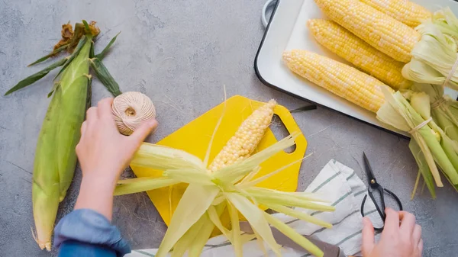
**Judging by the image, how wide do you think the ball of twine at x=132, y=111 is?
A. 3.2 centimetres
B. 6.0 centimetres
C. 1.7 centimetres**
B

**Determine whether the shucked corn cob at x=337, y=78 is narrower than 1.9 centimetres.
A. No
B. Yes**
A

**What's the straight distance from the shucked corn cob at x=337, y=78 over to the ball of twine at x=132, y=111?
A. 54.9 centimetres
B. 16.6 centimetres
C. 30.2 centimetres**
C

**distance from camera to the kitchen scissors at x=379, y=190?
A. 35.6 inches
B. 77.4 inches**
A

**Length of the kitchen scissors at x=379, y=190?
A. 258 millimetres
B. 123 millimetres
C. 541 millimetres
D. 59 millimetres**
B

